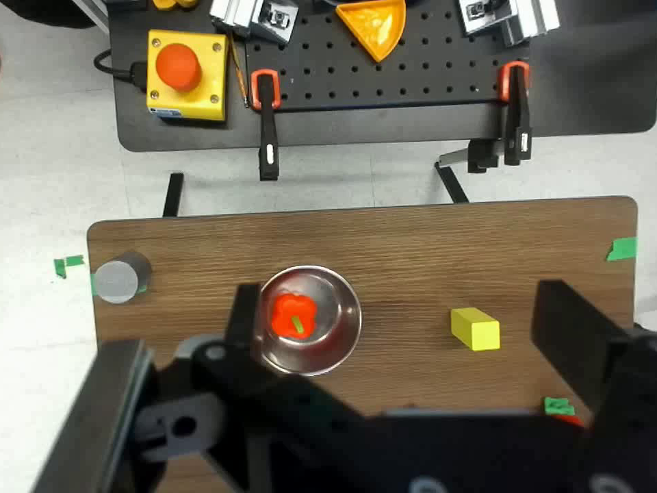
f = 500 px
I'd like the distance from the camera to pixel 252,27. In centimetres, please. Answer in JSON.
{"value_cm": 50.7}
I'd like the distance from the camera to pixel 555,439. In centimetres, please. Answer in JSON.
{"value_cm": 9.1}
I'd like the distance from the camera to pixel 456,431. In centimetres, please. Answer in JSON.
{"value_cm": 9.2}
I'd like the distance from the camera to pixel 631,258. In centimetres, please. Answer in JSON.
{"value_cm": 60.1}
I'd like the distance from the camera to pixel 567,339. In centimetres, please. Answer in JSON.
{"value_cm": 14.2}
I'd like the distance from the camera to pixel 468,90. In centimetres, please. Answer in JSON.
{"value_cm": 54.7}
